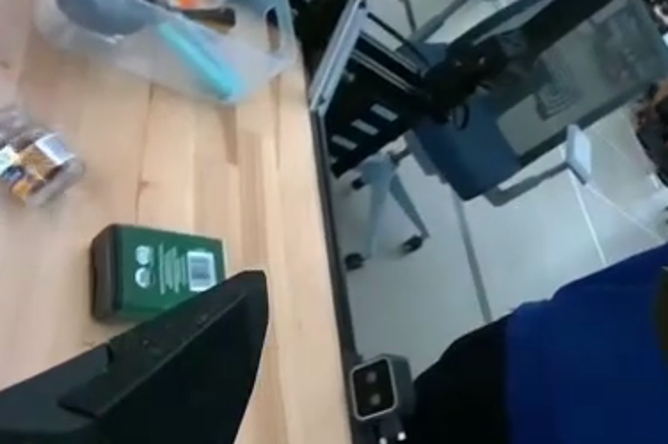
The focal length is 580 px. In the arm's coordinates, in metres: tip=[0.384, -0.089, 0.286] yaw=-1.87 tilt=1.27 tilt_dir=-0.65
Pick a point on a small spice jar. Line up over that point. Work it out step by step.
Small spice jar: at (32, 160)
Spot straight below the gripper: below the picture
Error right in the picture ≈ -0.057 m
Error up in the picture ≈ 0.200 m
Picture right, in the arm's axes = (cos(yaw), sin(yaw)) = (cos(-1.87), sin(-1.87)) = (-0.295, -0.956)
Picture up, in the arm's axes = (-sin(yaw), cos(yaw)) = (0.956, -0.295)
Move = error right × picture right + error up × picture up = -0.057 × (-0.295, -0.956) + 0.200 × (0.956, -0.295) = (0.208, -0.005) m
New position = tip + move = (0.384, -0.089) + (0.208, -0.005) = (0.592, -0.094) m
Distance to move = √(0.208² + (-0.005)²) = 0.208 m
Already lined up (within 0.02 m)? 0.208 ≥ 0.02, so no
